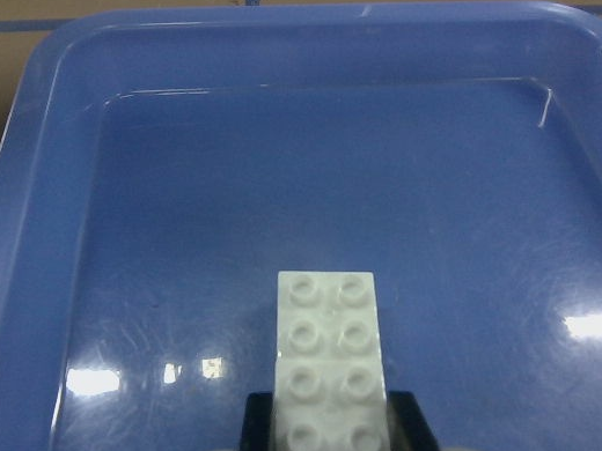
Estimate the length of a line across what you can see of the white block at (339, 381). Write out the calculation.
Actual span ≈ 3.1 cm
Edge pixels: (276, 381), (383, 381)
Span in the image = 383 − 276 = 107 px
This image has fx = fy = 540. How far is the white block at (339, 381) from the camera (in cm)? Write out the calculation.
Distance from the camera = focal length × actual span / span in the image = 540 × 3.1 / 107 = 15.6 cm
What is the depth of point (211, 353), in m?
0.184
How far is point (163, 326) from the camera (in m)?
0.189
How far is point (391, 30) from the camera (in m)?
0.250
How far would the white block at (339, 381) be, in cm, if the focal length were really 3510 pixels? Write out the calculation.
Distance from the camera = focal length × actual span / span in the image = 3510 × 3.1 / 107 = 101.7 cm
